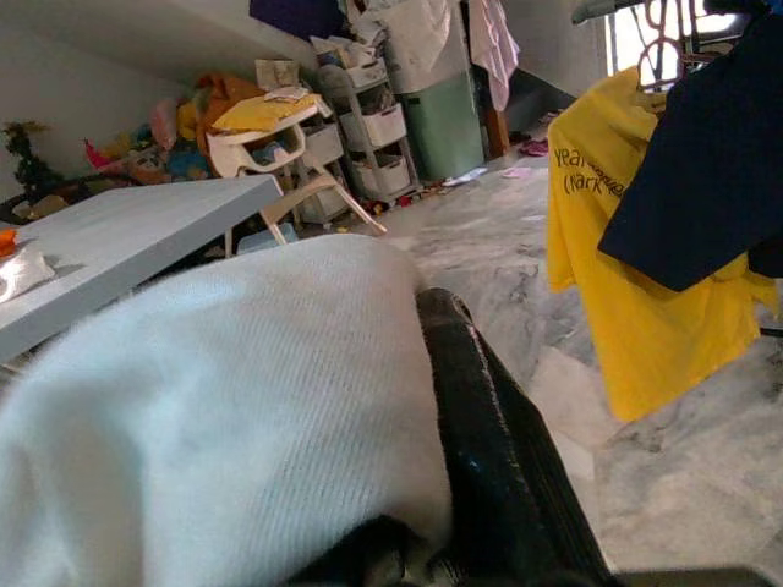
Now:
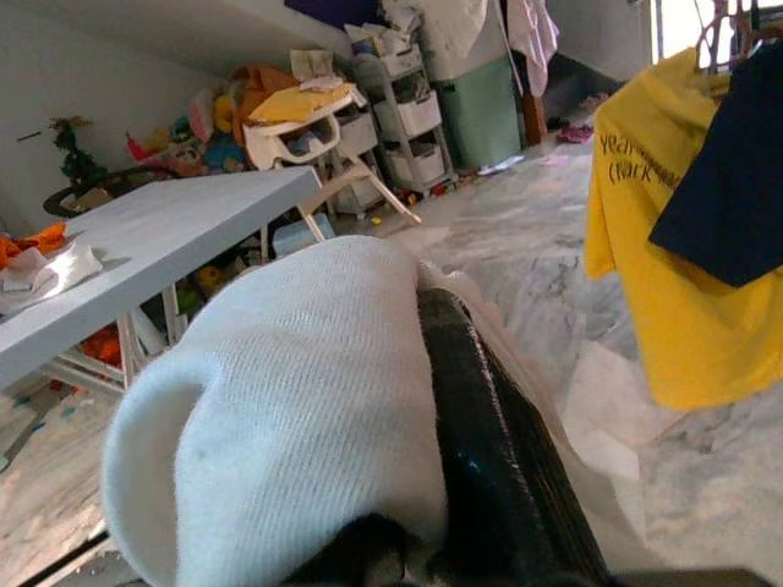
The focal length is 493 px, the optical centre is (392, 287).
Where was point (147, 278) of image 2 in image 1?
[101, 284]
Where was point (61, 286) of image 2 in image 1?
[10, 293]
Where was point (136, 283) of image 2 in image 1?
[89, 289]
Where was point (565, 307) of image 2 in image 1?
[526, 314]
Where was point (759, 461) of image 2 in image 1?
[703, 458]
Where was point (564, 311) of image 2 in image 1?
[524, 318]
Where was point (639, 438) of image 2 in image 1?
[594, 439]
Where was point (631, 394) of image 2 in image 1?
[587, 397]
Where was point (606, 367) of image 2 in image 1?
[563, 372]
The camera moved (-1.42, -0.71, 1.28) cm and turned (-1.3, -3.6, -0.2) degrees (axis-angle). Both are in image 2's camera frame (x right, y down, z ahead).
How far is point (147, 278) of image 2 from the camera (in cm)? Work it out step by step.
Match in image 1: (101, 284)
Lens distortion: small
With the camera's turn undone = (101, 284) rotated by (1.3, 3.6, 0.2) degrees = (141, 272)
Parallax in x = 141 - 147 = -6 px, too small to triangulate
Estimated depth ≈ 76.1 cm
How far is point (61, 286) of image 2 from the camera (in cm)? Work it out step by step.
Match in image 1: (10, 293)
Lens distortion: small
With the camera's turn undone = (10, 293) rotated by (1.3, 3.6, 0.2) degrees = (57, 281)
Parallax in y = 281 - 286 = -5 px, too small to triangulate
Estimated depth ≈ 81.5 cm
